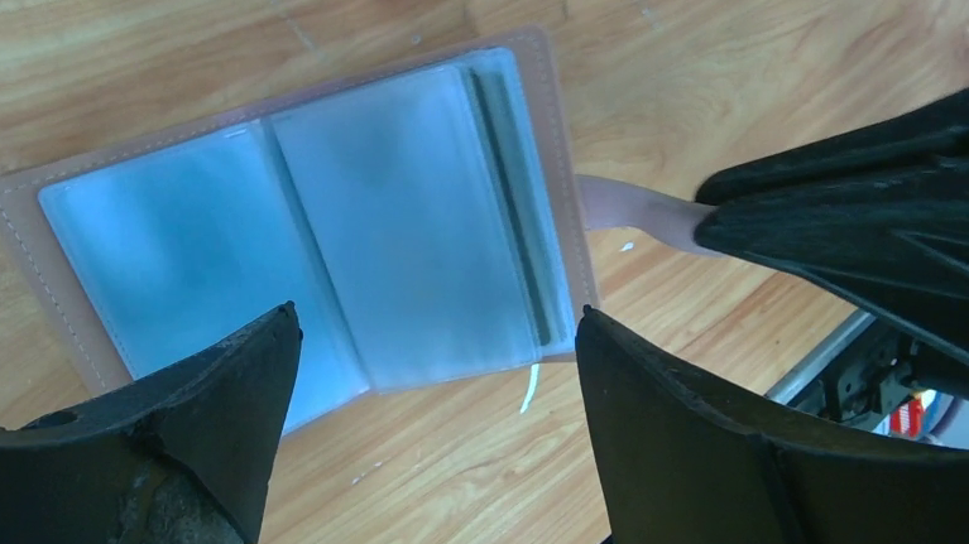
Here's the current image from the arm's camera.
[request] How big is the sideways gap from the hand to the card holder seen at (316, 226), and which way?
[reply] left 36 millimeters
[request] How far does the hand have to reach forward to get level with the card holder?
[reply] about 28 millimeters
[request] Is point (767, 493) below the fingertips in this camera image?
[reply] yes
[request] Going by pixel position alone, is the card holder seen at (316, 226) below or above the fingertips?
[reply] above
